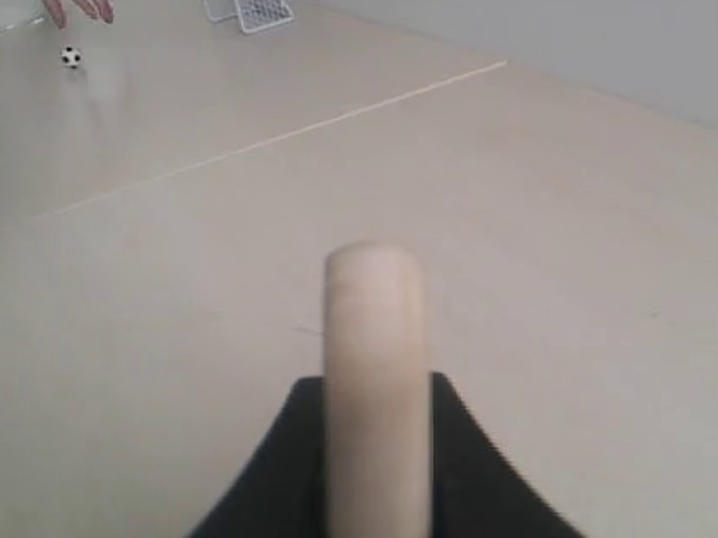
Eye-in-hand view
Input: Which is nearest the camera out of the spot at (295, 302) and the spot at (256, 194)?
Output: the spot at (295, 302)
Input: Which is nearest the camera out of the spot at (617, 288) and the spot at (189, 71)?
Output: the spot at (617, 288)
Input: Which is nearest the camera out of the spot at (45, 334) and the spot at (538, 434)?
Output: the spot at (538, 434)
Input: What depth does the camera see the spot at (573, 410) at, in mm?
Output: 410 millimetres
Input: dist the spot at (45, 334) to the spot at (617, 288), in mm?
Output: 377 millimetres
Input: How far is it from the spot at (189, 71) over to the spot at (256, 194), in mm?
Output: 530 millimetres
